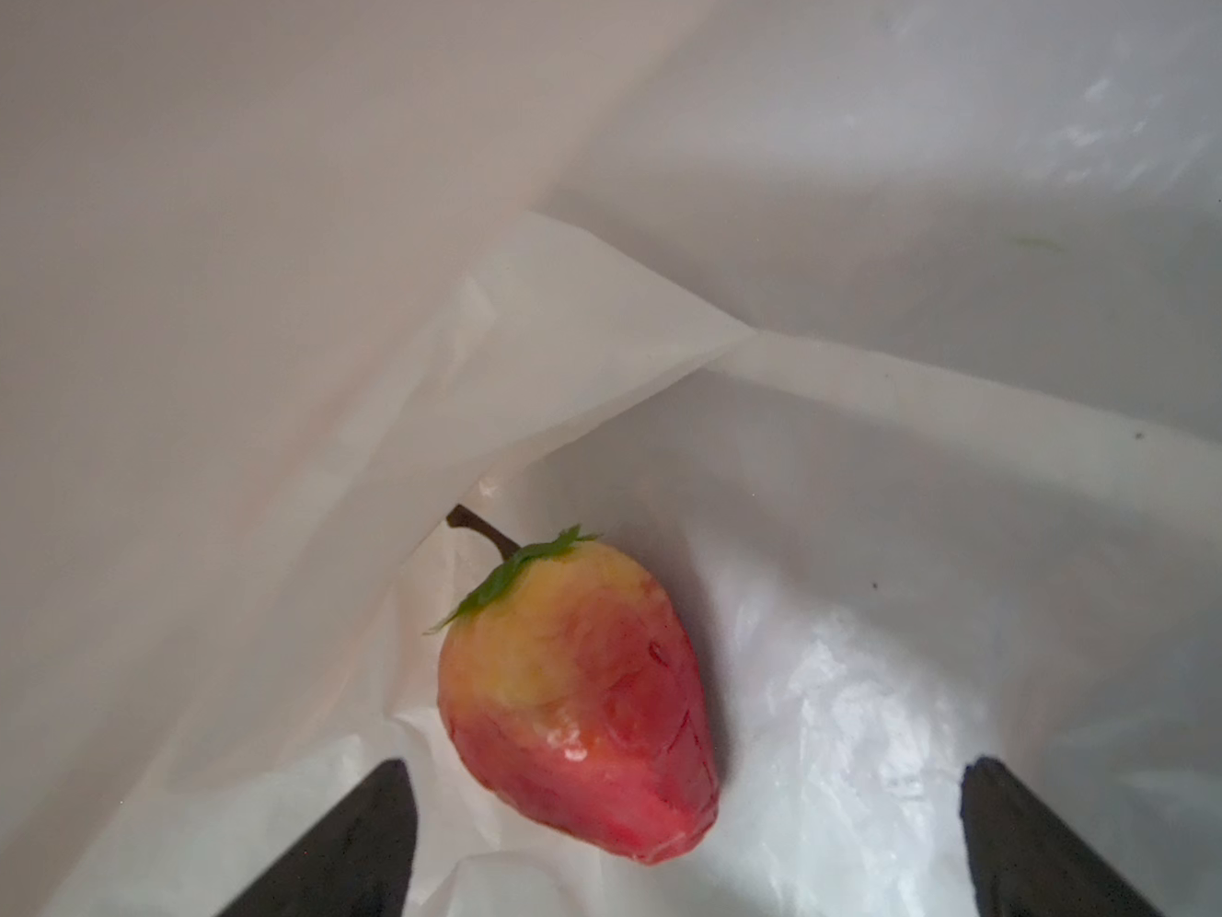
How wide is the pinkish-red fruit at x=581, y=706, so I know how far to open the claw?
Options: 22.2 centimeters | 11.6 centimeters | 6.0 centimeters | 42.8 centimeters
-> 6.0 centimeters
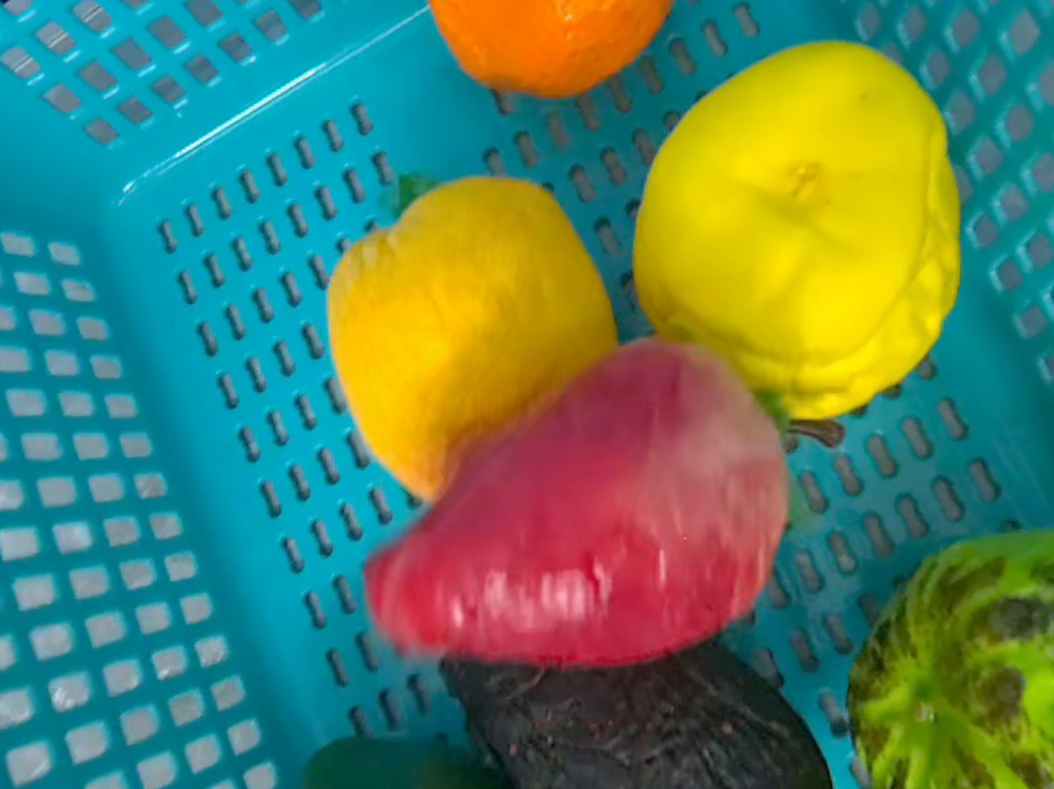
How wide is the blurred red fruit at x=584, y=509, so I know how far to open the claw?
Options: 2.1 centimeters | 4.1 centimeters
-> 4.1 centimeters
